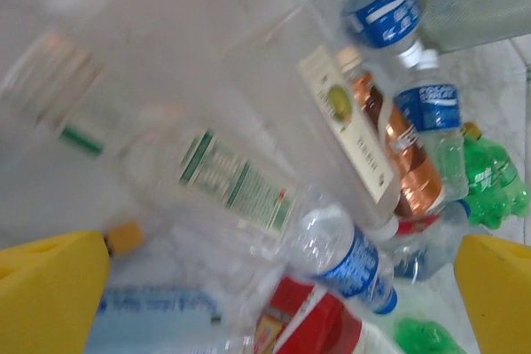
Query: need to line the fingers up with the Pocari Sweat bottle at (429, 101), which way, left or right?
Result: right
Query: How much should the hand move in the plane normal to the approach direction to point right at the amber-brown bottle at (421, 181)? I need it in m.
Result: 0.12 meters to the right; 0.11 meters down
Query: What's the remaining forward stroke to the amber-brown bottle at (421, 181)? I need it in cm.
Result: 18 centimeters
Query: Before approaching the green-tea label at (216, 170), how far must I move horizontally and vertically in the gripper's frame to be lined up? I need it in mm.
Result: 33 millimeters to the left; 26 millimeters down
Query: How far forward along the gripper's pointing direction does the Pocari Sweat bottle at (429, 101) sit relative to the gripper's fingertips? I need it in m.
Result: 0.27 meters
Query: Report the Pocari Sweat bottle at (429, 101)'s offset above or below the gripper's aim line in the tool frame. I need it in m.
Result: 0.07 meters down
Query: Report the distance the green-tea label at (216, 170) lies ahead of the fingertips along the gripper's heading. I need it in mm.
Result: 77 millimeters
